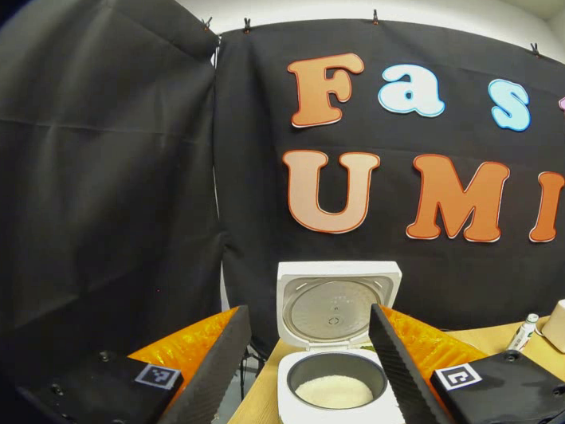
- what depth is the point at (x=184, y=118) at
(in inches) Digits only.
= 30.5
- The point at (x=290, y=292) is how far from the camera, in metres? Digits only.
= 0.447
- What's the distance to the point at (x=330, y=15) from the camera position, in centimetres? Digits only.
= 76.6
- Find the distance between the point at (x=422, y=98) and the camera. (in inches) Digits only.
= 27.0
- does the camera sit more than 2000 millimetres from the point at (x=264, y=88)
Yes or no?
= no
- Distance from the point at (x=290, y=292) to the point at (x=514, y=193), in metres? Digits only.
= 0.828
